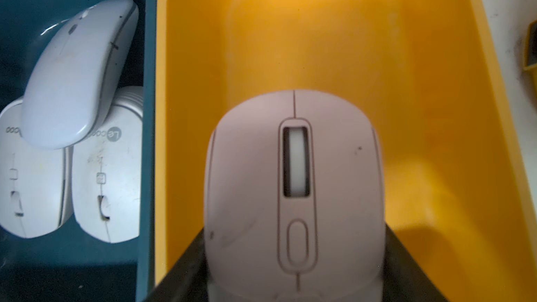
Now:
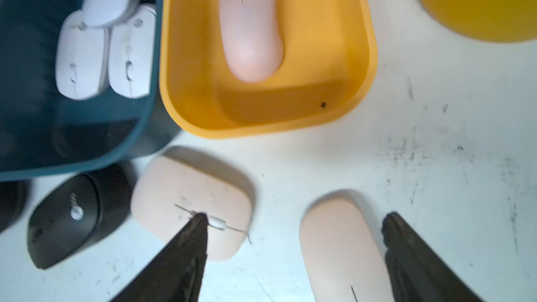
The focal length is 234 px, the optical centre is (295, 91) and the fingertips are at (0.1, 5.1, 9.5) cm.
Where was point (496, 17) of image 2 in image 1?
out of view
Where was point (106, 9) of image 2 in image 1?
[62, 128]
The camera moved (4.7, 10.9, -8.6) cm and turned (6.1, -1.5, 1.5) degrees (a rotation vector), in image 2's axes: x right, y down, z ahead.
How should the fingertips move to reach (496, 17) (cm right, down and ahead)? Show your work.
In image 1: out of view, so can't triangulate
Estimated depth ≈ 18.6 cm
Right of the camera ≈ 16.0 cm
Down from the camera ≈ -5.5 cm
From the fingertips = (right, down, depth) - fingertips = (16.0, -5.5, 18.6) - (0.1, 5.1, 9.5) = (15.9, -10.6, 9.1) cm
If I closed now, would that point be between the fingertips? no
